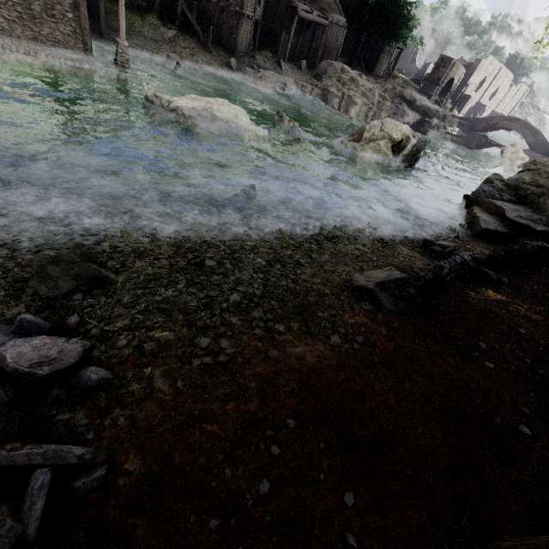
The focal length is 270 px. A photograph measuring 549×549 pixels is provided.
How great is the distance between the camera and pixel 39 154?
9.78 metres

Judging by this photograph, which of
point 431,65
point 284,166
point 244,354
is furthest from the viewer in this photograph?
point 431,65

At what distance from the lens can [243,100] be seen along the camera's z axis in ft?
76.5

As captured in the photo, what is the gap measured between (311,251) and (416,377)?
4351 millimetres

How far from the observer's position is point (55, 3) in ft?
51.4

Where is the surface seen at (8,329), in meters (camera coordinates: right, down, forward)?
(-3.59, 0.75, 3.70)

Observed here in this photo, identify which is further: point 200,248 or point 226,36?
point 226,36

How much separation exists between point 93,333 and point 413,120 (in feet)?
153

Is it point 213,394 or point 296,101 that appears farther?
point 296,101

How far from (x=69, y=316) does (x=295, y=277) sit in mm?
4327

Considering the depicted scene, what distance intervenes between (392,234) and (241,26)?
28481 millimetres

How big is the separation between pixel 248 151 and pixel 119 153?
6684 millimetres

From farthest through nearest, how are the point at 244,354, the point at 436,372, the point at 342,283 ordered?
the point at 342,283 → the point at 436,372 → the point at 244,354

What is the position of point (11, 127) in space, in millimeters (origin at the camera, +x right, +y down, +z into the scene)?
(-10296, -5761, 10750)

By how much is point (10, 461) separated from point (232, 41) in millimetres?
35374

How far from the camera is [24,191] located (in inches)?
305

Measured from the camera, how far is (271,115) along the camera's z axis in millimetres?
23266

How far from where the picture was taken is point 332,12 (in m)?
34.1

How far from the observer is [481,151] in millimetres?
41594

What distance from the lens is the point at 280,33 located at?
32.8 m

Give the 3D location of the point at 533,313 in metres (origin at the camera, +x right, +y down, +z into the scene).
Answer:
(6.62, 1.00, 7.03)

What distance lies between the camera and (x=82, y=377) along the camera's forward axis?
11.2ft

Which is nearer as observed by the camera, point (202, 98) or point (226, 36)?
point (202, 98)
